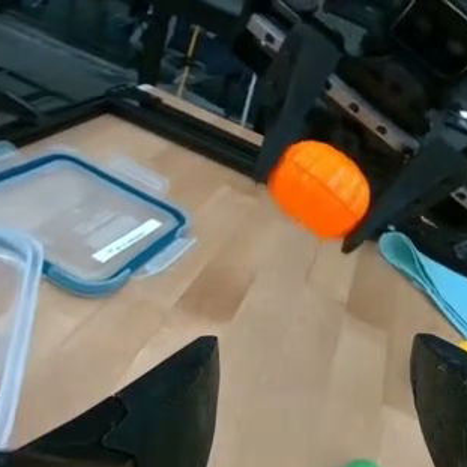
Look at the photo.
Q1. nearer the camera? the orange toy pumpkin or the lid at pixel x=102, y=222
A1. The orange toy pumpkin.

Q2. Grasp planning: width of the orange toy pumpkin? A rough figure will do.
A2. 2 inches.

